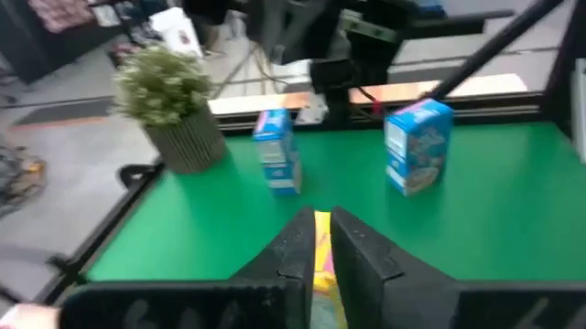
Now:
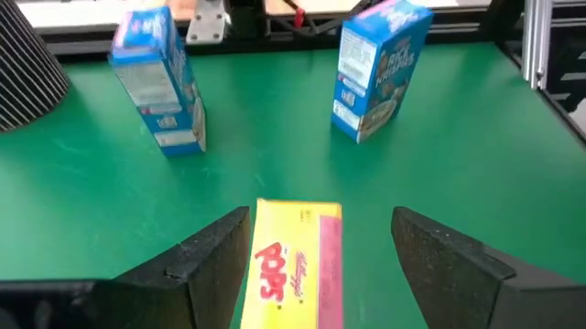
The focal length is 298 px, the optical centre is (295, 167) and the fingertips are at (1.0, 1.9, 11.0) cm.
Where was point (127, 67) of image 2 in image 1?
[261, 142]
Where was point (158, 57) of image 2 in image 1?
[277, 137]
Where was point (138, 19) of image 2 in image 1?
[270, 116]
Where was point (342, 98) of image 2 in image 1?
[392, 163]
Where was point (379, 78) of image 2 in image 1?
[412, 151]
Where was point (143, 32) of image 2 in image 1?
[271, 124]
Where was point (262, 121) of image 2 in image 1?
[343, 175]
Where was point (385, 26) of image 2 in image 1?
[412, 119]
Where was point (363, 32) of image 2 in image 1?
[398, 122]
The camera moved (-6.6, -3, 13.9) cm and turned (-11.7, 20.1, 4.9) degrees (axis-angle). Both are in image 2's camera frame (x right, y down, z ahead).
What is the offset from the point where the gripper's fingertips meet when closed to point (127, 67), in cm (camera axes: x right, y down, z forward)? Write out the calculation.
Same point in image 1: (261, 142)
Lens distortion: small, but there's too little parallax to triangulate reliably
Depth: about 21.8 cm
Right of the camera = (x - centre x) * depth / focal length = (127 - 295) * 21.8 / 298 = -12.3 cm
Down from the camera = (y - centre y) * depth / focal length = (67 - 167) * 21.8 / 298 = -7.3 cm
Offset = (right, down, depth) - fingertips = (-12.3, -7.3, 21.8) - (1.0, 1.9, 11.0) = (-13.3, -9.2, 10.8) cm
Between the fingers? no
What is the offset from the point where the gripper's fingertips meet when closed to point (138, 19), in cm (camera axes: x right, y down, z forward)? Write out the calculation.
Same point in image 1: (270, 116)
Lens distortion: small, but there's too little parallax to triangulate reliably
Depth: about 23.6 cm
Right of the camera: about -12.6 cm
Down from the camera: about -11.9 cm
Offset = (right, down, depth) - fingertips = (-12.6, -11.9, 23.6) - (1.0, 1.9, 11.0) = (-13.6, -13.8, 12.6) cm
Between the fingers? no
